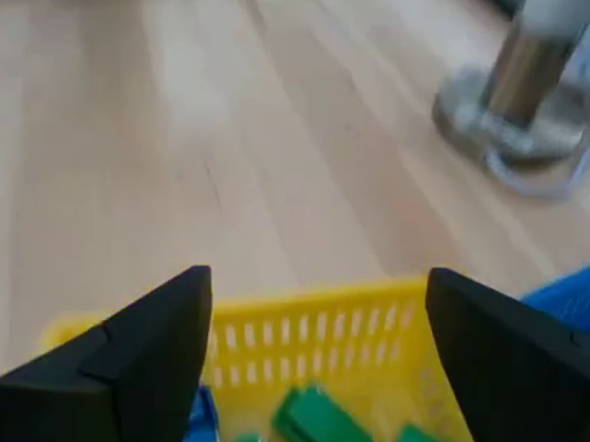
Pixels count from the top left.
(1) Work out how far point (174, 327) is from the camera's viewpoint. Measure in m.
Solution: 0.080 meters
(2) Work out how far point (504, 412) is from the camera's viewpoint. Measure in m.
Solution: 0.079 meters
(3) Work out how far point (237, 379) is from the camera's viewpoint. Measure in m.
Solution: 0.196 meters
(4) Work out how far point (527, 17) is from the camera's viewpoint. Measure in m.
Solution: 0.280 meters
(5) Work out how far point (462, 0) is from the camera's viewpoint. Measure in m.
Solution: 0.475 meters
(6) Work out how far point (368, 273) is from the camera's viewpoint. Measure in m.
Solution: 0.252 meters
